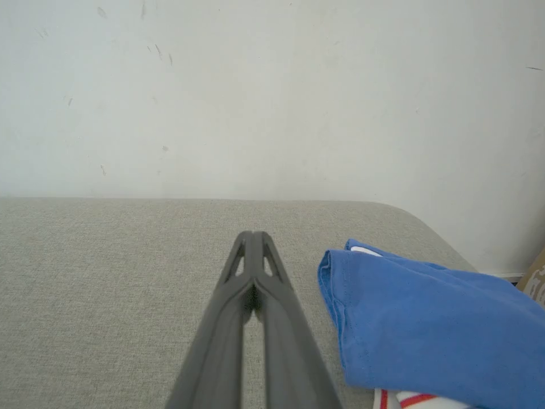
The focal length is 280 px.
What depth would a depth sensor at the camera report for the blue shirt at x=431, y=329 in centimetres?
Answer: 22.0 centimeters
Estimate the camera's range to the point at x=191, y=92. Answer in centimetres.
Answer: 46.6 centimeters
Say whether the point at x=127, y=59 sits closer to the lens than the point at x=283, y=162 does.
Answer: Yep
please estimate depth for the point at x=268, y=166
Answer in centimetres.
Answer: 55.0 centimeters
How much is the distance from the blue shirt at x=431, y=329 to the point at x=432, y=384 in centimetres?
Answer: 4.3 centimeters
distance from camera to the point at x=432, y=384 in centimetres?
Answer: 18.7 centimeters
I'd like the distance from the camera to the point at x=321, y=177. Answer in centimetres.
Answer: 57.6 centimeters
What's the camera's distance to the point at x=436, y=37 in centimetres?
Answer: 46.0 centimeters
